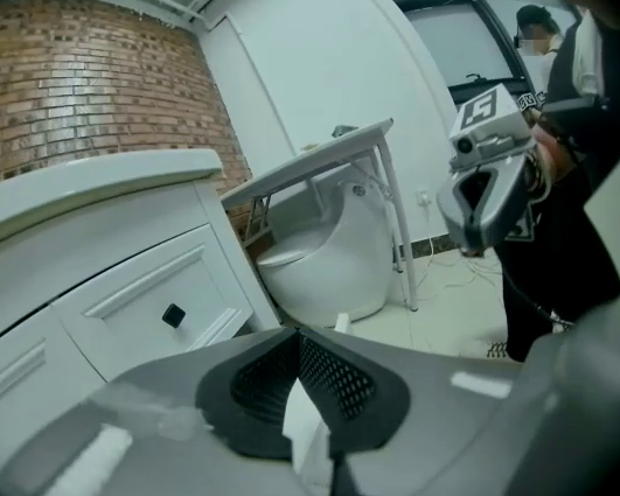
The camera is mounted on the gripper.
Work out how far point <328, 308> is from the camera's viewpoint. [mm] approximately 718 millimeters
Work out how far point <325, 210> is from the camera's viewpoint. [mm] approximately 1052 millimeters
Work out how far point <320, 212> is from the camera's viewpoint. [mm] approximately 1066 millimeters
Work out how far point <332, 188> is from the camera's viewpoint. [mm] approximately 1003 millimeters
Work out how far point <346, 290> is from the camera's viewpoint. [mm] approximately 679 millimeters
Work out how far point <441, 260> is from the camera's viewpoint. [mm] approximately 863 millimeters
